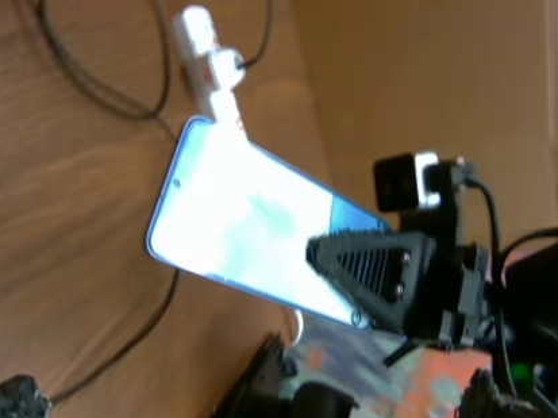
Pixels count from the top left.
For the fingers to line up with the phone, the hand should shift 0.3 inches left.
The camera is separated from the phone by 9.2 inches.
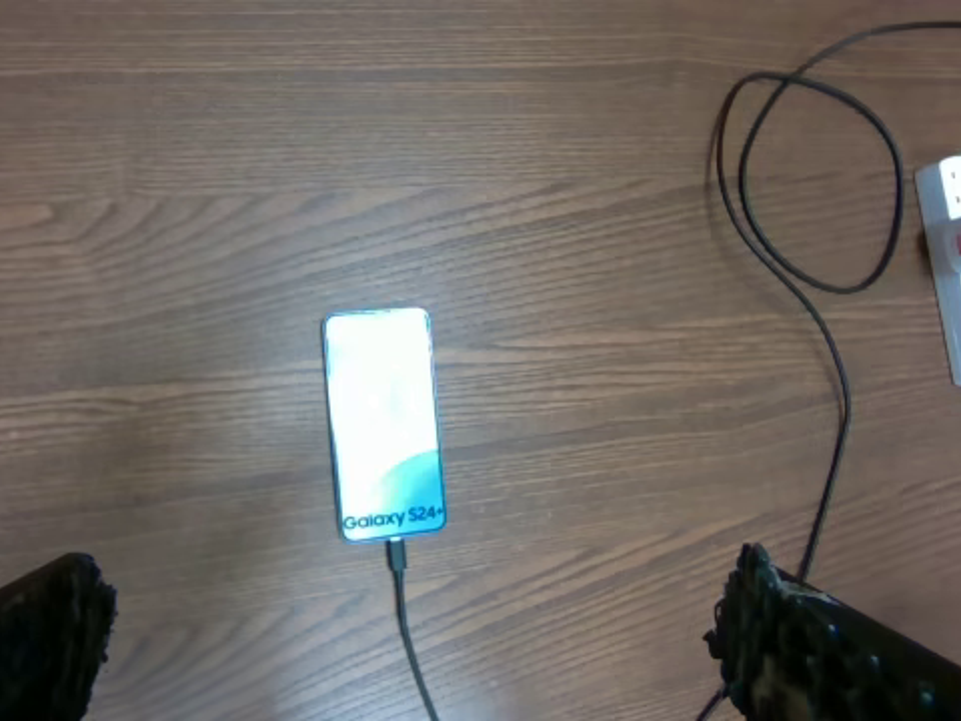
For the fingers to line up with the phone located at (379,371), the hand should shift 1.2 inches left.
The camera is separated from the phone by 17.9 inches.
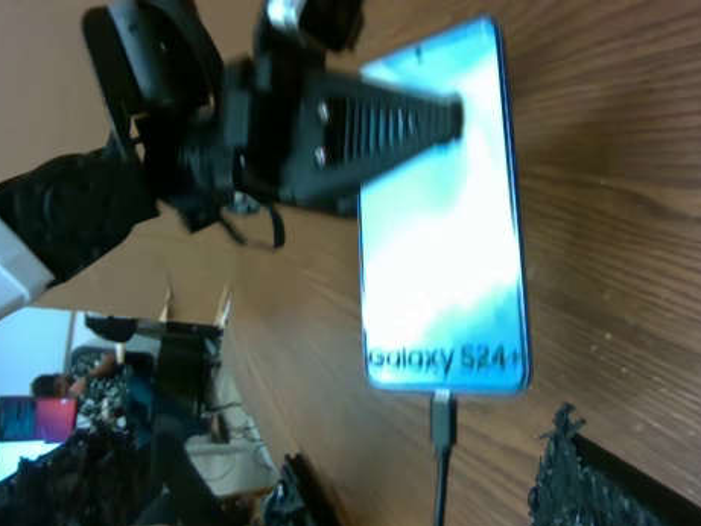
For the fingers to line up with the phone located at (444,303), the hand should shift 1.7 inches right.
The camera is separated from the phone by 8.2 inches.
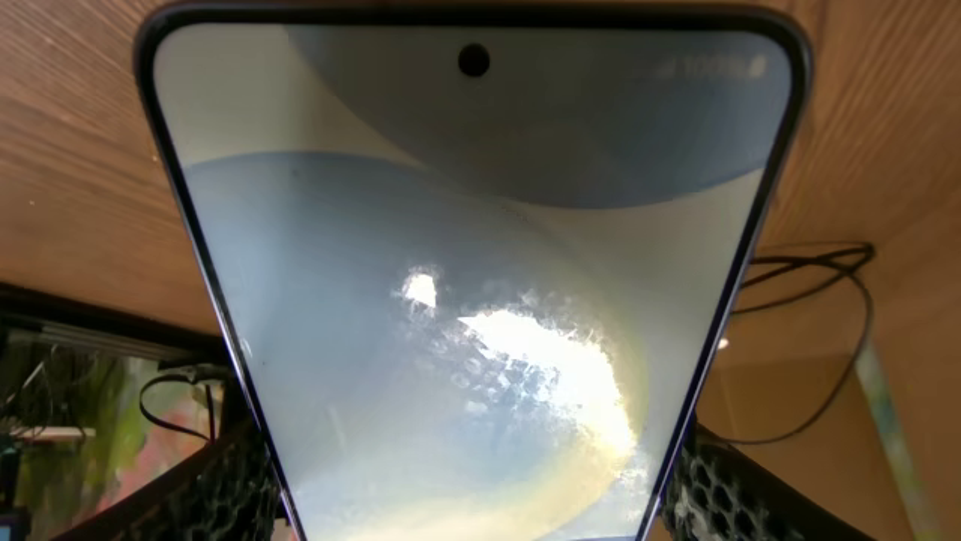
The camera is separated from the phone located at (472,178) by 2.4 inches.
